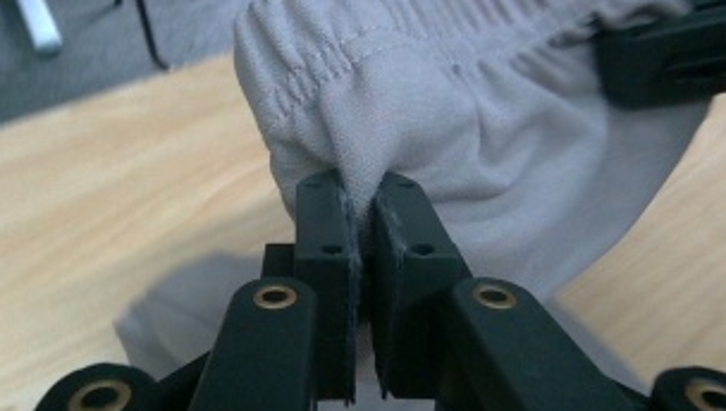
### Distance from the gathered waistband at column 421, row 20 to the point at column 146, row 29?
1256 mm.

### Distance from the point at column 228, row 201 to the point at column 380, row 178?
224 mm.

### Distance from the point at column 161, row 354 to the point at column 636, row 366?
240 mm.

